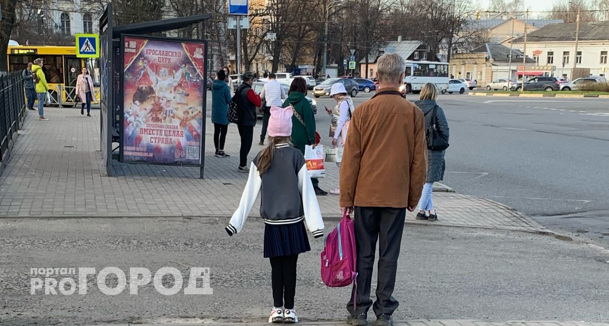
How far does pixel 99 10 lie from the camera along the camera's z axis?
156 feet

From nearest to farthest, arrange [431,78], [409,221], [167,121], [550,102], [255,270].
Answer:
[255,270]
[409,221]
[167,121]
[550,102]
[431,78]

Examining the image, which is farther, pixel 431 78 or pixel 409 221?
pixel 431 78

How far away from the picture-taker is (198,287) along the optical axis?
5426 millimetres

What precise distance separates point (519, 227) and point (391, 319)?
459 centimetres

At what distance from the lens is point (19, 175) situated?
1045 centimetres

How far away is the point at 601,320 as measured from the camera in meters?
4.95

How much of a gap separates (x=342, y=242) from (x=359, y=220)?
19 centimetres

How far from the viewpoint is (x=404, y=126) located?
14.4ft

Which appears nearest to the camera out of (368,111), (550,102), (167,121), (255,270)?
(368,111)

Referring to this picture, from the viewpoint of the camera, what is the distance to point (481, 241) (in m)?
7.73

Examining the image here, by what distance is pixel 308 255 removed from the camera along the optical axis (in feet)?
21.8

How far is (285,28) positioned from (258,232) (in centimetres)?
6512

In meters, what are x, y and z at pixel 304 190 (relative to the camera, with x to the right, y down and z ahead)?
(0.00, 0.19, 4.60)

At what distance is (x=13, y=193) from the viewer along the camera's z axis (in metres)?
9.04

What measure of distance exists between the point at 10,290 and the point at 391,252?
3.00 metres

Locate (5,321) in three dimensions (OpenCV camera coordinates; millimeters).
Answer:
(-2053, 1087, 4543)

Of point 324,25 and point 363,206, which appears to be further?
point 324,25

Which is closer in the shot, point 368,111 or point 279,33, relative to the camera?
point 368,111

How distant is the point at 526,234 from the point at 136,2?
3268cm

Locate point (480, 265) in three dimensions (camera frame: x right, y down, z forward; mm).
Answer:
(1750, 1015, 6555)

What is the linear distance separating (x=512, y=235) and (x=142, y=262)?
4.56m

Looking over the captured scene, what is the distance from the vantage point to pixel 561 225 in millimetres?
8930
